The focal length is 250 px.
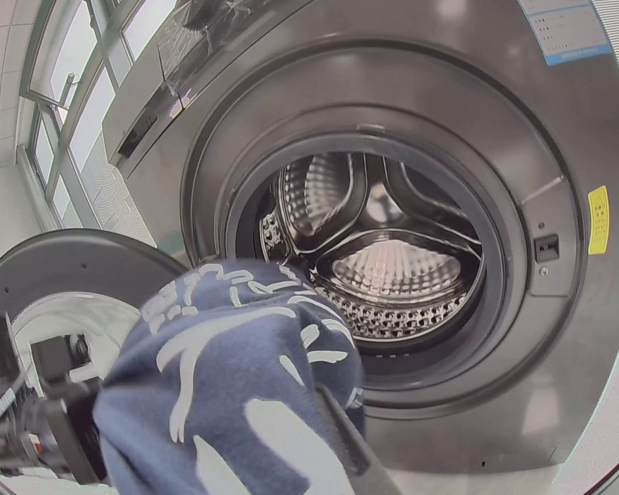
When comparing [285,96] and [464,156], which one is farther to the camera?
[285,96]

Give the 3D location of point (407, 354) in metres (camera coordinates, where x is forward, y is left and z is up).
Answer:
(0.325, -0.139, -0.149)

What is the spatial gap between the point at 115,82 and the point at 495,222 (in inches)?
70.05

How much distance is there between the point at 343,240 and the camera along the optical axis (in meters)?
0.575

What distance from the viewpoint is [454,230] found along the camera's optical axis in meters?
0.461

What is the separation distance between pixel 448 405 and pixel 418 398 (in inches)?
1.60

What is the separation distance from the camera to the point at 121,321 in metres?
0.262

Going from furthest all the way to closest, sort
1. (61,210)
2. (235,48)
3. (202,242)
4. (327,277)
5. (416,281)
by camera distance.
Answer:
(61,210)
(327,277)
(416,281)
(202,242)
(235,48)

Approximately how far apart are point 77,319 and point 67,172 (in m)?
2.764

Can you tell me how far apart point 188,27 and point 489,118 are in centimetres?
28.2

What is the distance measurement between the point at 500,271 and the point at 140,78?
1.458 ft

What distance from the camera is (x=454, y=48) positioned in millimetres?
132

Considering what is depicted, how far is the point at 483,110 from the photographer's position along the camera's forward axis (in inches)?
5.77

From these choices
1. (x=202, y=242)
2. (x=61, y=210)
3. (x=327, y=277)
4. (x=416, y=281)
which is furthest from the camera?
(x=61, y=210)

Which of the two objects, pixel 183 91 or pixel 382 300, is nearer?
pixel 183 91

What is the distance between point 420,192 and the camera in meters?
0.449

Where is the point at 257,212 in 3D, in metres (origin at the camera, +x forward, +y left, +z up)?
(0.325, 0.068, 0.046)

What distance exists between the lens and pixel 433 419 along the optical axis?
29.0cm

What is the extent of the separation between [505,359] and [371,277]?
360mm

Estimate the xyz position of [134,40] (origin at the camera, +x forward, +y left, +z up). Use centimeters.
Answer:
(105.3, 106.1, 129.5)

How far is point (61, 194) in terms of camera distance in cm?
214.0

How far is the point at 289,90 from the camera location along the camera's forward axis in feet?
0.643
